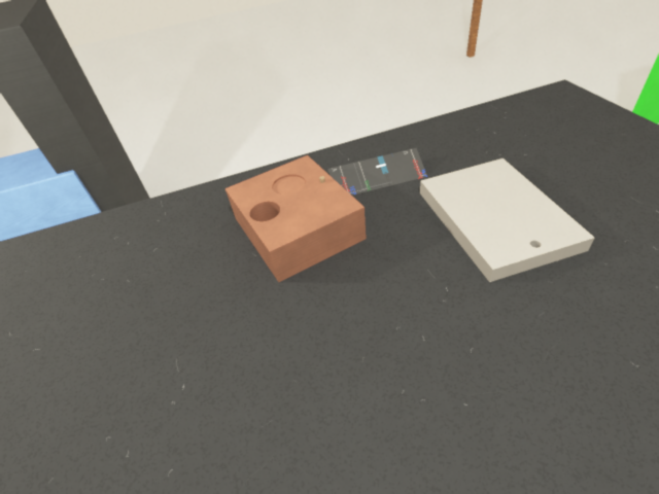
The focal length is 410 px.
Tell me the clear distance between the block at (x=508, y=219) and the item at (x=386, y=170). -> 4 centimeters
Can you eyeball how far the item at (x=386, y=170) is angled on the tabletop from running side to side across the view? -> 14°
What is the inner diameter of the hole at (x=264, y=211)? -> 4 centimeters
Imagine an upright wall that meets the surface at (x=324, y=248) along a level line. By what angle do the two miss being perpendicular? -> 90°
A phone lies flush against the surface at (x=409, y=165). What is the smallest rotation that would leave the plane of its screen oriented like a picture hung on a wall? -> 62°
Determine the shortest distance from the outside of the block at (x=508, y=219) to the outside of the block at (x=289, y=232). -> 12 centimeters
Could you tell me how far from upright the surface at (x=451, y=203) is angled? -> 90°
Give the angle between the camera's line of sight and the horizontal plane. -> 45°
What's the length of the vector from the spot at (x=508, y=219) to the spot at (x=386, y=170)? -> 22 centimeters
